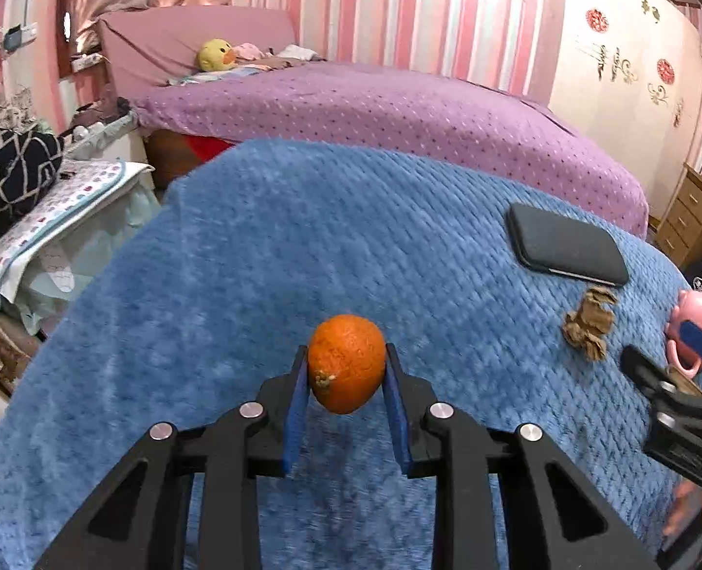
Which is at less depth: the surface at <458, 328> or the surface at <362, 192>? Tell me briefly. The surface at <458, 328> is closest.
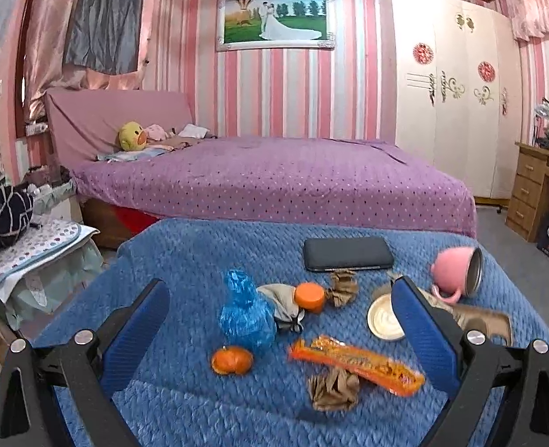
Which is at less depth: the surface at <140, 170> or the surface at <170, 136>? Tell me briefly. The surface at <140, 170> is closest.
